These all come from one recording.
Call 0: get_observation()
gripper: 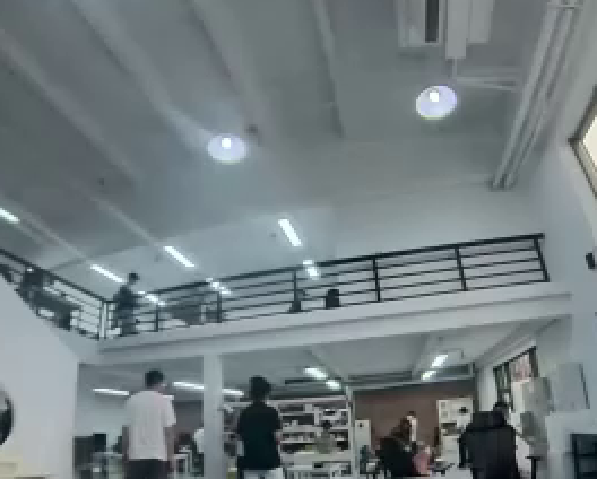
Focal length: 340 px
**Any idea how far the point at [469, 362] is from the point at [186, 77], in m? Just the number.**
6.31

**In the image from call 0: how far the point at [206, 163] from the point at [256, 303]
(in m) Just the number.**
2.61

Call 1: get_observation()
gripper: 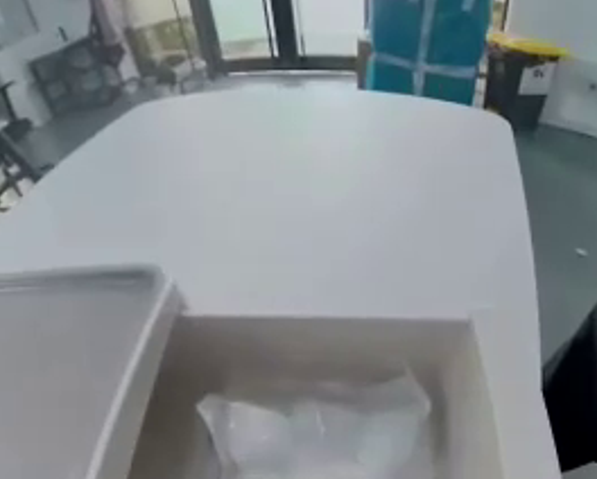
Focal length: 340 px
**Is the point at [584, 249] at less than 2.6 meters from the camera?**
yes

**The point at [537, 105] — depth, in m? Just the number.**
1.97

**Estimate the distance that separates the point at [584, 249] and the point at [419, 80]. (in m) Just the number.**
1.10

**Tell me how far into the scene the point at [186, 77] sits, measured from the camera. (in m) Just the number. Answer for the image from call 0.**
4.72

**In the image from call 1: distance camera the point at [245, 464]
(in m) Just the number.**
0.16

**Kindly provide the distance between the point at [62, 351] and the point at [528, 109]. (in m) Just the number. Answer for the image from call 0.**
6.35

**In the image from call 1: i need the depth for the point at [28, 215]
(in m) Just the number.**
0.36

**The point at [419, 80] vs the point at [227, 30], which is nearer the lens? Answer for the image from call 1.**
point at [419, 80]

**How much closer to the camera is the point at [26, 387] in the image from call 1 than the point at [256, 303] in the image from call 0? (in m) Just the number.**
5.13

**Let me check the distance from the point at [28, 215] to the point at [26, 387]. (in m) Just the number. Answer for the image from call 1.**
0.36

